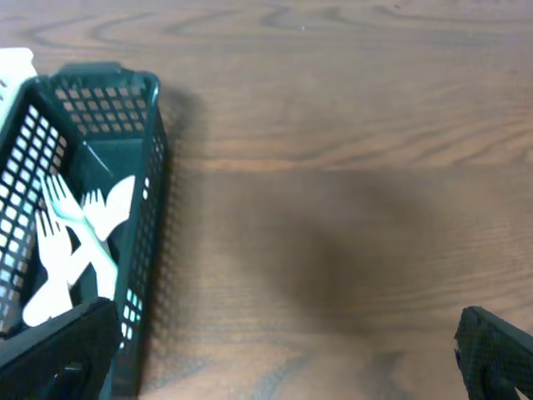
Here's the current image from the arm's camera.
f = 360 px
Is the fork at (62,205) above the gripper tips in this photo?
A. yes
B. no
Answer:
A.
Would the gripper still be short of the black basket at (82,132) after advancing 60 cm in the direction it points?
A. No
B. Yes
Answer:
A.
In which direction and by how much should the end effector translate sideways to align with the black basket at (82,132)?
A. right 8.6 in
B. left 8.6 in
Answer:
B.
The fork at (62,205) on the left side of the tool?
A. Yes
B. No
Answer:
A.
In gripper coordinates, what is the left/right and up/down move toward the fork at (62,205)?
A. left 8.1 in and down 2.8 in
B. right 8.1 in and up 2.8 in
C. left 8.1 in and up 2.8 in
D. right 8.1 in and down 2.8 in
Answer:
A.
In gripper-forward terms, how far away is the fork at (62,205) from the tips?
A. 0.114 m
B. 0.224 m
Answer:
B.
